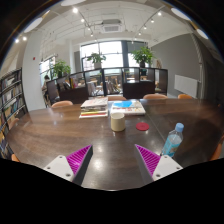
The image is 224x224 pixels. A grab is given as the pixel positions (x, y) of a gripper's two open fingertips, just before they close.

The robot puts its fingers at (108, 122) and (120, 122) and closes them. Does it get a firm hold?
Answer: No

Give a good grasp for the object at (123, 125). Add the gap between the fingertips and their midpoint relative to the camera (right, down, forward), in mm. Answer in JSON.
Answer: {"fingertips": [[110, 123], [125, 121]], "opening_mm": 87, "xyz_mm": [34, 61, 502]}

